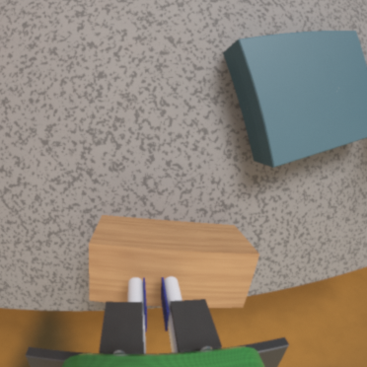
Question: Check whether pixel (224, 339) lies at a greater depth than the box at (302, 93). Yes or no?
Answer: yes

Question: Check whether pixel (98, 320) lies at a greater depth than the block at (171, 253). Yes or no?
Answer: yes

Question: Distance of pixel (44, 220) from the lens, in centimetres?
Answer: It's about 19.2 centimetres away.

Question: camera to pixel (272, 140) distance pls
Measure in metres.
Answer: Roughly 0.169 metres.

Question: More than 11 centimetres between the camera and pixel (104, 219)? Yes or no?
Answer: yes

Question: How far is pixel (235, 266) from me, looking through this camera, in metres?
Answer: Close to 0.165 metres.

